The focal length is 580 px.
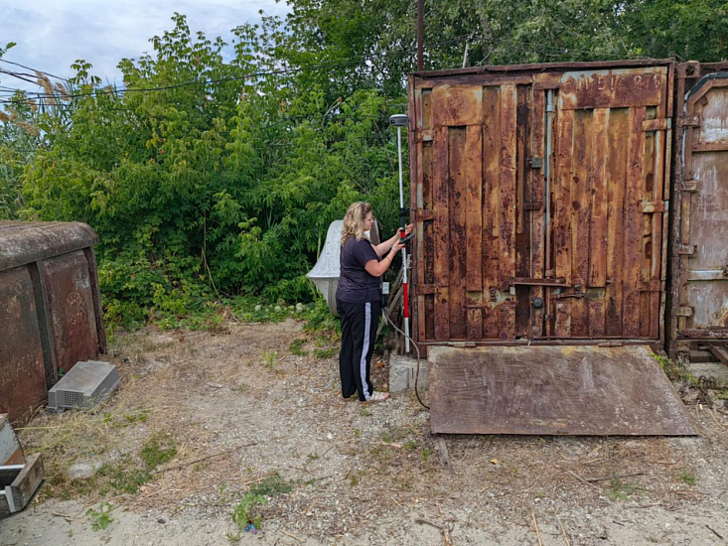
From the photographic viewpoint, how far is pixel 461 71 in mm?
5269

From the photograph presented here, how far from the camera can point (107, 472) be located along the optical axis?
443 cm

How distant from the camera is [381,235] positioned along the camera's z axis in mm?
8351

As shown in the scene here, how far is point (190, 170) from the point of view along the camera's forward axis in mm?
8862

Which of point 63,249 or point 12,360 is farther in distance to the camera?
point 63,249

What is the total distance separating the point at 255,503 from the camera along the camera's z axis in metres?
3.92

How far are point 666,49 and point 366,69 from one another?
7855mm

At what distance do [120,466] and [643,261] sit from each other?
491 cm

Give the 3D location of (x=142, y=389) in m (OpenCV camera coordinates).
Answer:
(-2.35, 1.24, 6.17)

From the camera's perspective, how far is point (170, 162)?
899cm

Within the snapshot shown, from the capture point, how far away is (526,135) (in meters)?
5.38

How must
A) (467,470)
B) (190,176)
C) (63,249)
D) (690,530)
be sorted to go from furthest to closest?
1. (190,176)
2. (63,249)
3. (467,470)
4. (690,530)

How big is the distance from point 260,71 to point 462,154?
6995 mm

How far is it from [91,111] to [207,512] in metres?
7.33

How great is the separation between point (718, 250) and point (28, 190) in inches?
367

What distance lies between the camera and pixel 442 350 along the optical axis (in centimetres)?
559

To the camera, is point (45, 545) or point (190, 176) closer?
point (45, 545)

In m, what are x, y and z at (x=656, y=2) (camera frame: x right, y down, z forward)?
(7.16, -6.61, 14.19)

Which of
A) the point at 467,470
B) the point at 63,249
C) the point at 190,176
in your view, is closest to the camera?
the point at 467,470

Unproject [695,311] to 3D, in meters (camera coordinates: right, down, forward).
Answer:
(3.20, 0.37, 5.60)

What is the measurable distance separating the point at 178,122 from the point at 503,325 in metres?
6.35

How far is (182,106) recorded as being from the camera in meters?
9.92

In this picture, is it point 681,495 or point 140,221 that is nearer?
point 681,495
